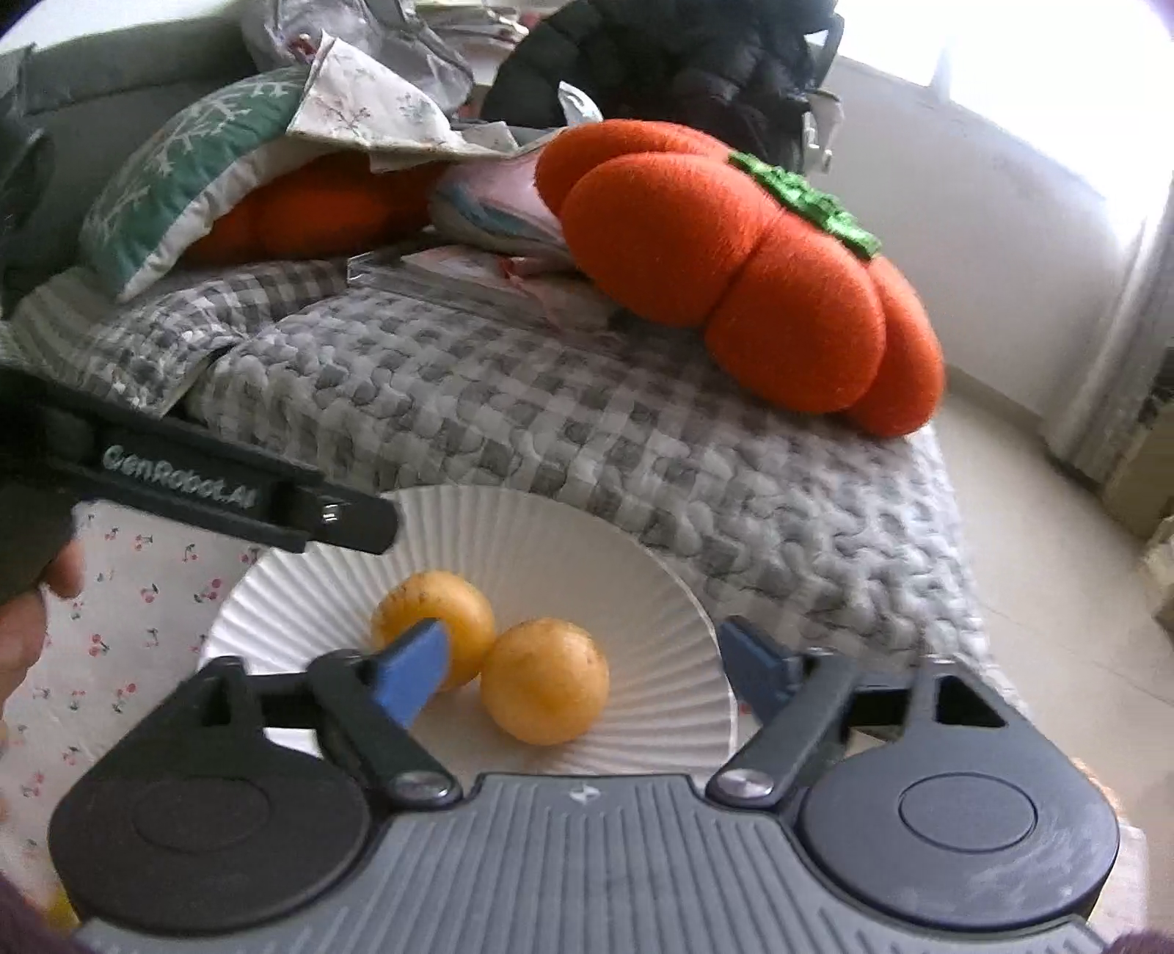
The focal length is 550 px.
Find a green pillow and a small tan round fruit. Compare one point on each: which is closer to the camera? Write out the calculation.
Green pillow: at (226, 144), depth ≈ 32.5 cm
Small tan round fruit: at (544, 674), depth ≈ 19.1 cm
Compare the depths: 19.1 < 32.5
Closer to the camera: small tan round fruit
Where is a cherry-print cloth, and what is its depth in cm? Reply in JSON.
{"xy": [128, 641], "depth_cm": 20.4}
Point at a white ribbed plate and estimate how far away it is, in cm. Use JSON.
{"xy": [536, 555], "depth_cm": 26.0}
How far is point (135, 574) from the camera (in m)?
0.234
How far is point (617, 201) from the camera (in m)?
0.295
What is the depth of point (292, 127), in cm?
34.6
